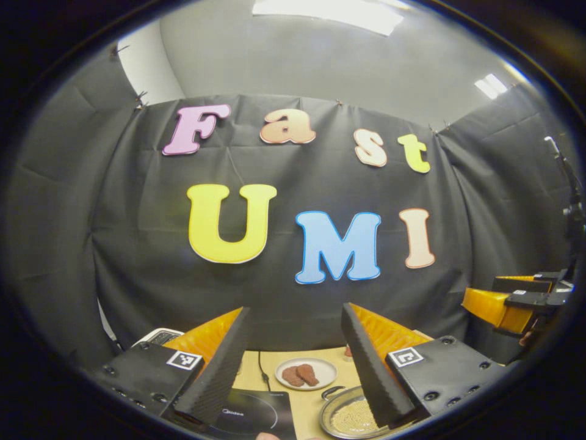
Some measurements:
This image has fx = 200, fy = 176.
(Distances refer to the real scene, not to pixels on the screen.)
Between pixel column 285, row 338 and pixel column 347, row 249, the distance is 48.9 cm.
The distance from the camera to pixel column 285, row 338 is 66.1 cm.
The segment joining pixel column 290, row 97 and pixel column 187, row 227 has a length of 90.6 cm.
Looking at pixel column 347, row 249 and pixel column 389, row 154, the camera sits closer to pixel column 347, row 249.
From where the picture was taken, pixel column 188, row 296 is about 61.9 cm away.
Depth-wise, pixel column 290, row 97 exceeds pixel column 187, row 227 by 22.2 cm.
